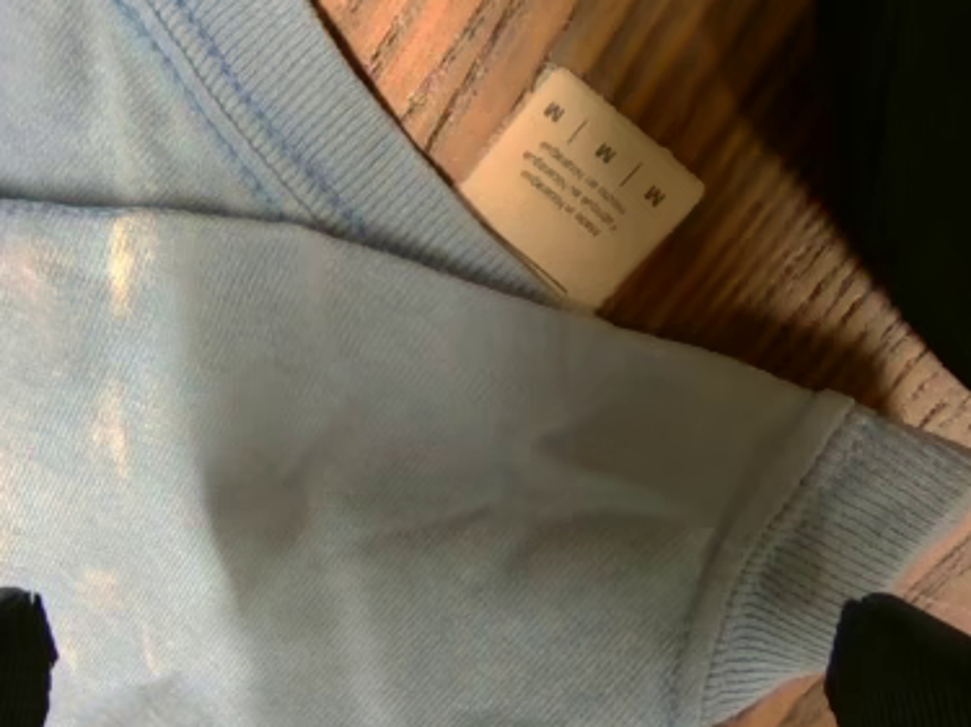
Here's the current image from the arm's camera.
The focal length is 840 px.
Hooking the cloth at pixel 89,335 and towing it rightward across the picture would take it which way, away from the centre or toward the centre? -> toward the centre
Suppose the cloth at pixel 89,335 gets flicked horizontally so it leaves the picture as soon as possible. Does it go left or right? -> left
